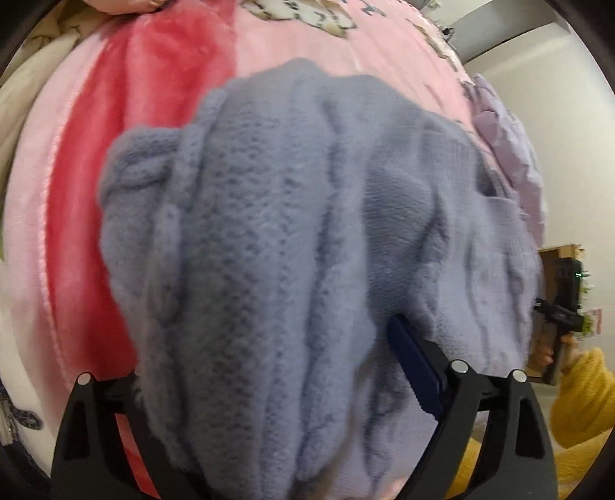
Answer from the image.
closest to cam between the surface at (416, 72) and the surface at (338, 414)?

The surface at (338, 414) is nearer the lens.

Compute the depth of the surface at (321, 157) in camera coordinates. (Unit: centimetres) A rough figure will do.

9 cm or so.

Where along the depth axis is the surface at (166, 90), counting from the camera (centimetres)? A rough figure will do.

Somewhere near 9 cm.

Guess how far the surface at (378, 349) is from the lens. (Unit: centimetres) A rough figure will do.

It's roughly 11 cm from the lens.

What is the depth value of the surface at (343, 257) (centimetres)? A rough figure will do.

That's 9 cm.

